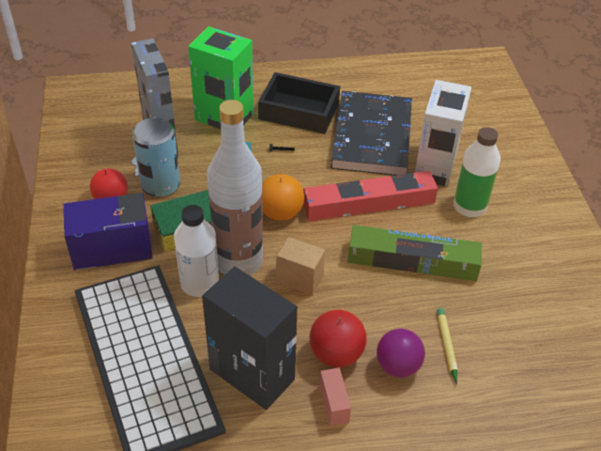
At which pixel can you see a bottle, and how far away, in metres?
[236,196], 1.124 metres

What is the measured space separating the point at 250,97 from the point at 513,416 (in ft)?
2.36

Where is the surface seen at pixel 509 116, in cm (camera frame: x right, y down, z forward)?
(39.0, -20.4, 153.1)

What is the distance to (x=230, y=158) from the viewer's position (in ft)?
3.60

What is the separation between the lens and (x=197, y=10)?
2846mm

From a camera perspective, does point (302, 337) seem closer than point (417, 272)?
Yes

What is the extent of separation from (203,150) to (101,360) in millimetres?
459

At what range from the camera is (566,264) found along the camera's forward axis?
128.6 centimetres

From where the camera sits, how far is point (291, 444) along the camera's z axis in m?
1.06

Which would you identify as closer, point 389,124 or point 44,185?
point 44,185

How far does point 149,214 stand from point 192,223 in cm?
23.2

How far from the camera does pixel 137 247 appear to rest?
1.25 metres

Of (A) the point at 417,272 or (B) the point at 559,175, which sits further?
(B) the point at 559,175

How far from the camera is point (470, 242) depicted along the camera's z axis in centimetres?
125.9

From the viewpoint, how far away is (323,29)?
2786 mm

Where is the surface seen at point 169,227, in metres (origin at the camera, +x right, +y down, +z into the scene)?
(-0.202, 0.004, 1.264)

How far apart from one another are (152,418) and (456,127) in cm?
64.4

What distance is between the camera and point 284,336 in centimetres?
102.1
